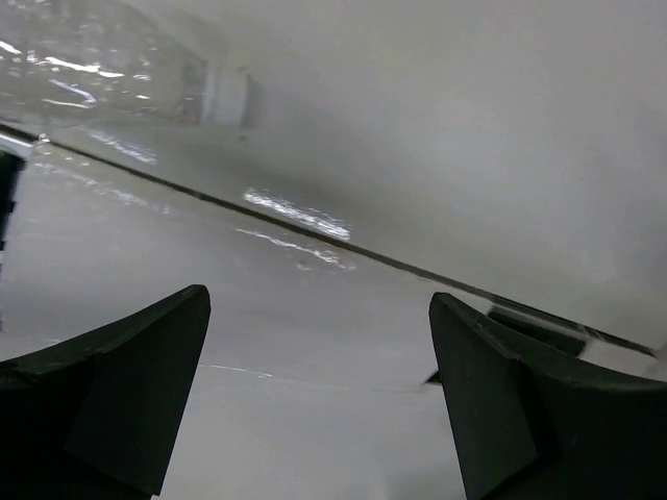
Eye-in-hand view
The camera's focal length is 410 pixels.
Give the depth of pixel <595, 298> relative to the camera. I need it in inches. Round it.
About 19 in.
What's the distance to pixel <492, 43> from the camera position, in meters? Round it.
About 0.28 m.
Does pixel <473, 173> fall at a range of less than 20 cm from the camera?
No.
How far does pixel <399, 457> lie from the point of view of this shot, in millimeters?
About 555 mm.
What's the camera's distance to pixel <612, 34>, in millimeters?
About 303 mm.
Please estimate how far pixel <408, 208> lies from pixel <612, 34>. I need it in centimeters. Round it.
About 20 cm.
